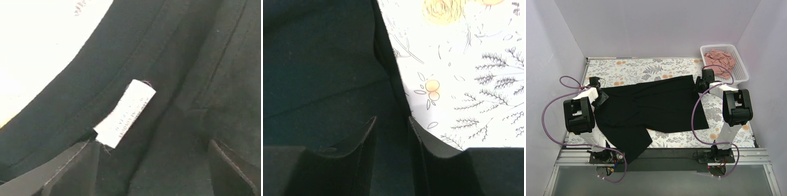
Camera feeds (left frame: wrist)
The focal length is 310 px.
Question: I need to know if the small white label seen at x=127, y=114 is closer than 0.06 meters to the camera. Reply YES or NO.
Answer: NO

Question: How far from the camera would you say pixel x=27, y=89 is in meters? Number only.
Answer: 0.143

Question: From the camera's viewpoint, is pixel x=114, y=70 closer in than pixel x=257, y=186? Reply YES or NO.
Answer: NO

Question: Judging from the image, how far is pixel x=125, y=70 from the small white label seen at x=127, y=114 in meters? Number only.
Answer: 0.019

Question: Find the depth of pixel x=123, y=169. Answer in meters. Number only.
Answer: 0.149

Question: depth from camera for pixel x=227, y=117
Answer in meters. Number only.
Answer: 0.140

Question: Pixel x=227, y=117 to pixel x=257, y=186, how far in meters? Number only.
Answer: 0.060

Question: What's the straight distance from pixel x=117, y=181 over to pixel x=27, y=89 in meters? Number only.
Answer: 0.060

